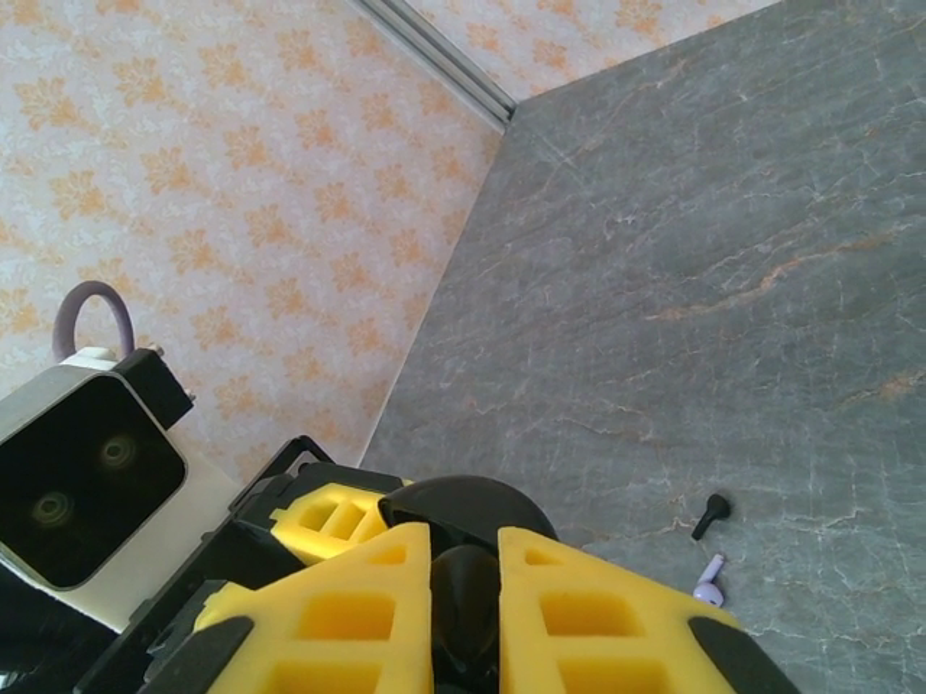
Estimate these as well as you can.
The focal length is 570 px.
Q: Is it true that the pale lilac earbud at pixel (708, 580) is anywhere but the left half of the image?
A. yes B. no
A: A. yes
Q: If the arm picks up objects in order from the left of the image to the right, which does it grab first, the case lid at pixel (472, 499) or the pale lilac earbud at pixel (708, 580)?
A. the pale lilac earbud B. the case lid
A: B. the case lid
